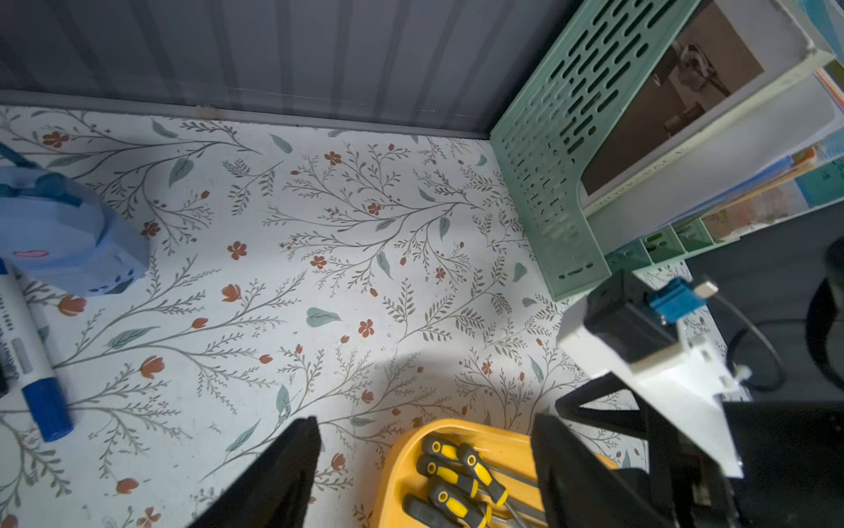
| the black-and-yellow handle at (x=432, y=466) left/right of gripper | right |
| the mint organizer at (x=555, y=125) relative to gripper | 161 mm to the right, 66 mm up, 322 mm forward |
| lens-to-black-and-yellow handle at (x=432, y=466) distance | 265 mm |
